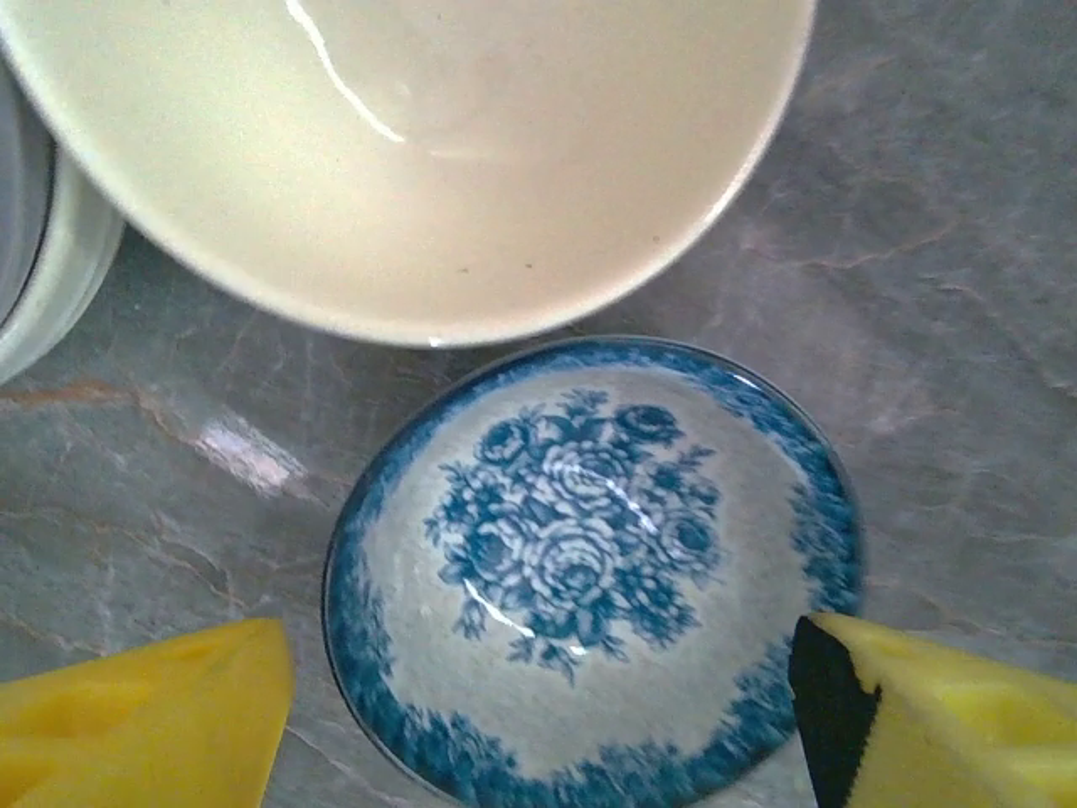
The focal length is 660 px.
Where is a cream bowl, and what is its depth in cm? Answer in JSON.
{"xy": [423, 137], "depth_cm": 14.8}
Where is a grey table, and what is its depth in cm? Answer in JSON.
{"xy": [943, 253], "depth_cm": 18.6}
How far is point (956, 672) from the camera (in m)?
0.072
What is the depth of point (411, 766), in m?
0.147
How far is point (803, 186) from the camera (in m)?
0.178
